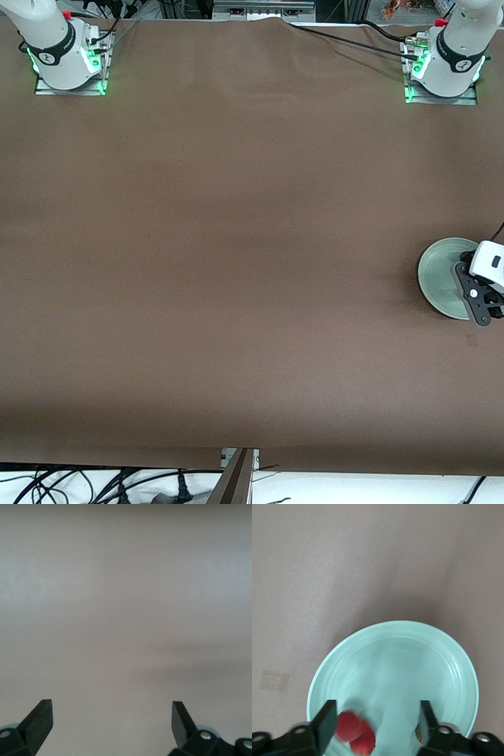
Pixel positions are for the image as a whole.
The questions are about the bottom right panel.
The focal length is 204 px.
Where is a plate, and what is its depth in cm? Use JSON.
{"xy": [394, 662], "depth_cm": 24.4}
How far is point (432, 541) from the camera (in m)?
0.237
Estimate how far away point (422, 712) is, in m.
0.145
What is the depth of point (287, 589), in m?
0.220
